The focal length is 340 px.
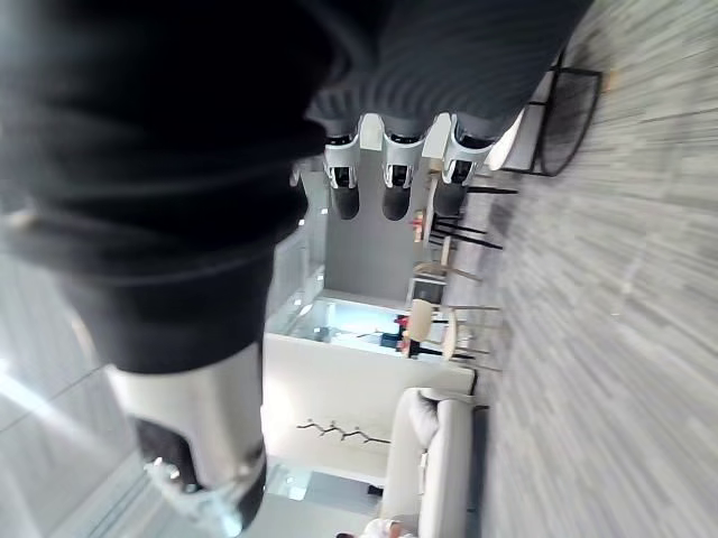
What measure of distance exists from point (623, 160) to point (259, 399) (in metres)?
1.596

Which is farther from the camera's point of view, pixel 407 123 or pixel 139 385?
pixel 407 123

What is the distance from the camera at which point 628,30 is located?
1293 millimetres

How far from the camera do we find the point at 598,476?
1040 millimetres

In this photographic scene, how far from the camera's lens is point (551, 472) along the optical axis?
132.1 centimetres

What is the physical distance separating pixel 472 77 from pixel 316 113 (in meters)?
0.043

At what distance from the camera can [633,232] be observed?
1.101 m

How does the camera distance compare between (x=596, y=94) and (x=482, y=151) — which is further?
(x=596, y=94)

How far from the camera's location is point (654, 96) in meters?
1.097

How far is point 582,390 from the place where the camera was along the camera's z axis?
1.222m

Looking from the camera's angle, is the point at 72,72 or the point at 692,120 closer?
the point at 72,72

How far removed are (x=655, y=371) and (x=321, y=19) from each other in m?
1.226

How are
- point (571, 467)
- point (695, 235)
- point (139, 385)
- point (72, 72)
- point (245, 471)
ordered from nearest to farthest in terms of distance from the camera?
point (72, 72)
point (139, 385)
point (245, 471)
point (695, 235)
point (571, 467)

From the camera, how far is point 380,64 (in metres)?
0.071

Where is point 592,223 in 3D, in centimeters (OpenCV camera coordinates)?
(97.2, -23.3, 136.0)

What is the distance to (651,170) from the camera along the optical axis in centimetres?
106.4

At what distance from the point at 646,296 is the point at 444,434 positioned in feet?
5.132

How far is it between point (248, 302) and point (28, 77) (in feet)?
0.146

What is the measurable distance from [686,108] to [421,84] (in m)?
1.358

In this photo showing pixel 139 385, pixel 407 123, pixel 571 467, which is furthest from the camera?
pixel 571 467

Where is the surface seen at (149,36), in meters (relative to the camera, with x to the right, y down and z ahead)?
(-0.026, -0.031, 0.043)

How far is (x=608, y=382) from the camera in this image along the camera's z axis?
109.0cm

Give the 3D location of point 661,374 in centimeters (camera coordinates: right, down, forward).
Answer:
(82.2, 24.6, 89.0)
